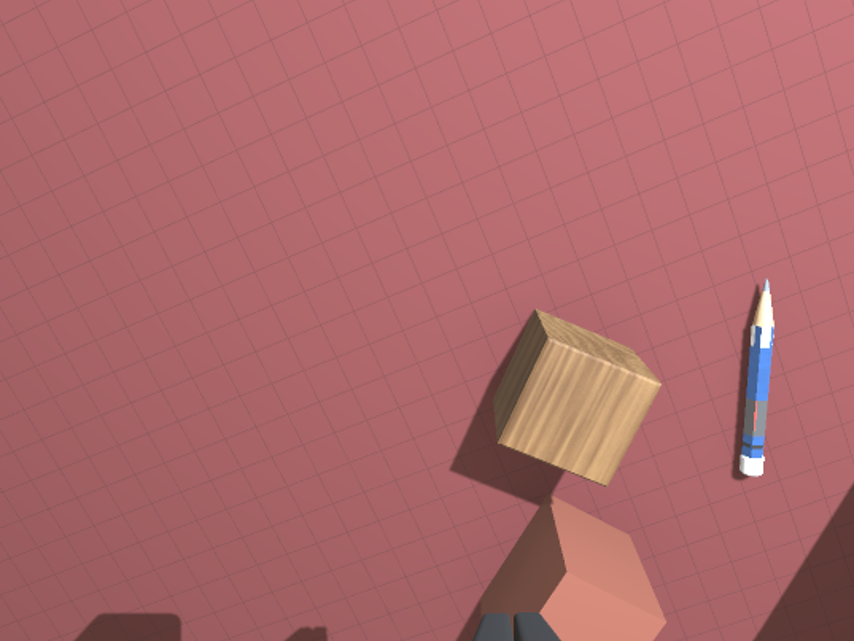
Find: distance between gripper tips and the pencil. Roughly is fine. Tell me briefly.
It's 21 centimeters.
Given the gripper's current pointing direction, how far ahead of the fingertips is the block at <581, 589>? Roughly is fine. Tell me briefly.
11 centimeters more.
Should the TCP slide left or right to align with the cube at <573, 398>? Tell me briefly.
The answer is right.
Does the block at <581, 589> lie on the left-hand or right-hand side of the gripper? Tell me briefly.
The block at <581, 589>? right.
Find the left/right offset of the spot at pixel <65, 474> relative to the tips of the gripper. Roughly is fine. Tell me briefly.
From here, 21 centimeters left.
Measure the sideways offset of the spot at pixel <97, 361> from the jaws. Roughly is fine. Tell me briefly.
Close to 18 centimeters left.
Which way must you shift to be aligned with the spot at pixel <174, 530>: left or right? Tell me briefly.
I'd say left.
